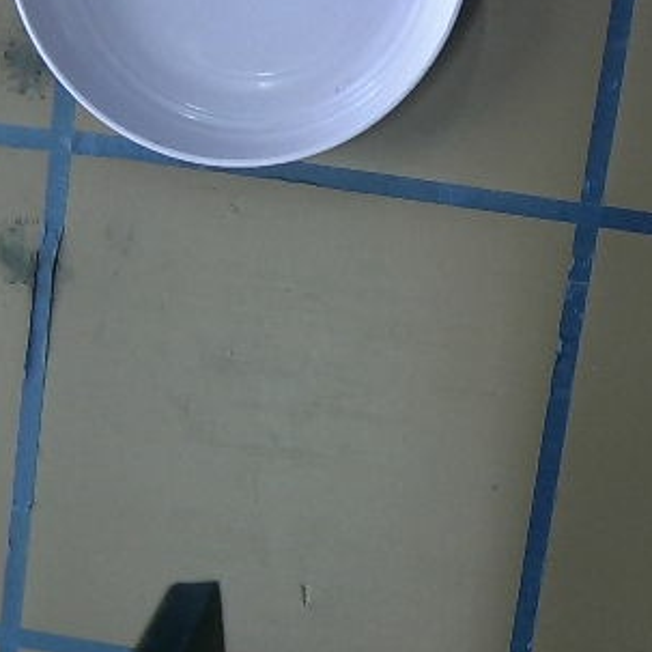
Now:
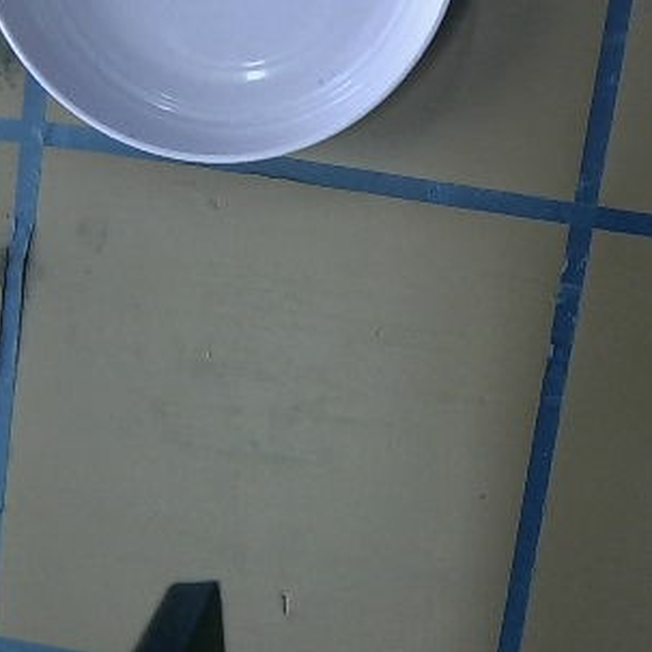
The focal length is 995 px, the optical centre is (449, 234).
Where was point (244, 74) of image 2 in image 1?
[263, 83]
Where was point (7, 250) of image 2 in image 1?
[37, 254]
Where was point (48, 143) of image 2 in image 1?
[76, 151]
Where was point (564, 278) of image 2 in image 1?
[572, 276]
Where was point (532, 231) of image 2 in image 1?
[540, 230]
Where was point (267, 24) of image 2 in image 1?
[286, 35]
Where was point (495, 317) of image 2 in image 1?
[506, 313]
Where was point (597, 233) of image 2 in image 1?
[602, 232]
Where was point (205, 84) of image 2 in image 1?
[226, 93]
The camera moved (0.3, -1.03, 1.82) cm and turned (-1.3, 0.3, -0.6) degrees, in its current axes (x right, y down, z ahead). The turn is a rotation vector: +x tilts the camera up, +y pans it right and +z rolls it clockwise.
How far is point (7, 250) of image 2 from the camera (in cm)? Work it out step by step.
Match in image 1: (37, 254)
Lens distortion: small
With the camera's turn undone = (37, 254) rotated by (1.3, -0.3, 0.6) degrees = (31, 227)
Shift in x = 31 − 7 = 24 px
Pixels from centre = 31 − 449 = -418 px
Depth = (focal length × move right − pixels from centre × move ahead) ÷ shift = (995 × 0.3 − (-418) × 1.82) ÷ 24 = (298.5 − (-760.76)) ÷ 24 = 1059.26 ÷ 24 = 44.1 cm
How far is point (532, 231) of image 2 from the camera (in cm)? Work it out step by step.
Match in image 1: (540, 230)
Lens distortion: small
With the camera's turn undone = (540, 230) rotated by (1.3, -0.3, 0.6) degrees = (535, 208)
Shift in y = 208 − 231 = -23 px
Pixels from centre = 208 − 234 = -26 px
Depth = (focal length × move down − pixels from centre × move ahead) ÷ shift = (995 × (-1.03) − (-26) × 1.82) ÷ (-23) = (-1024.85 − (-47.32)) ÷ (-23) = -977.53 ÷ (-23) = 42.5 cm
